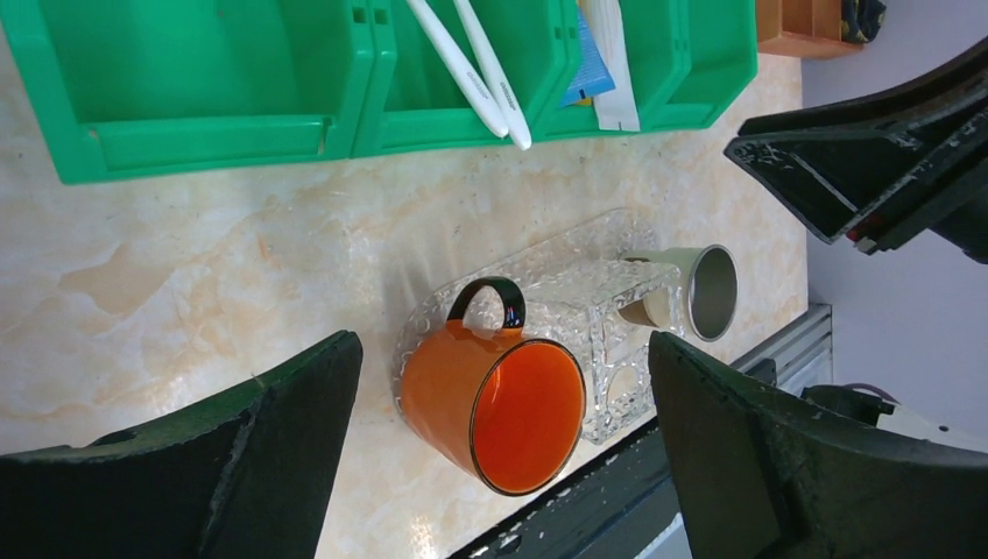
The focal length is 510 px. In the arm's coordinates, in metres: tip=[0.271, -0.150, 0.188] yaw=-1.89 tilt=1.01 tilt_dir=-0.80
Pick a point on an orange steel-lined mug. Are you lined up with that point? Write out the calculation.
Orange steel-lined mug: pixel (481, 389)
Spot straight below the gripper: (321, 307)
Error right in the image ≈ 0.055 m
Error up in the image ≈ -0.039 m
Image right, in the arm's axes = (cos(yaw), sin(yaw)) = (cos(-1.89), sin(-1.89)) = (-0.314, -0.949)
Image up, in the arm's axes = (-sin(yaw), cos(yaw)) = (0.949, -0.314)
Move = error right × image right + error up × image up = 0.055 × (-0.314, -0.949) + (-0.039) × (0.949, -0.314) = (-0.054, -0.040) m
New position = tip + move = (0.271, -0.150) + (-0.054, -0.040) = (0.217, -0.190) m
Length of the move = √((-0.054)² + (-0.040)²) = 0.067 m
Lined up (within 0.02 m)? 0.067 ≥ 0.02, so no
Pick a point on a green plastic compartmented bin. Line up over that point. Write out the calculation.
Green plastic compartmented bin: pixel (176, 84)
Spot straight below the gripper: (321, 307)
Error right in the image ≈ -0.072 m
Error up in the image ≈ 0.111 m
Image right, in the arm's axes = (cos(yaw), sin(yaw)) = (cos(-1.89), sin(-1.89)) = (-0.314, -0.949)
Image up, in the arm's axes = (-sin(yaw), cos(yaw)) = (0.949, -0.314)
Move = error right × image right + error up × image up = -0.072 × (-0.314, -0.949) + 0.111 × (0.949, -0.314) = (0.128, 0.033) m
New position = tip + move = (0.271, -0.150) + (0.128, 0.033) = (0.399, -0.117) m
Length of the move = √(0.128² + 0.033²) = 0.132 m
Lined up before the move (within 0.02 m)? 0.132 ≥ 0.02, so no
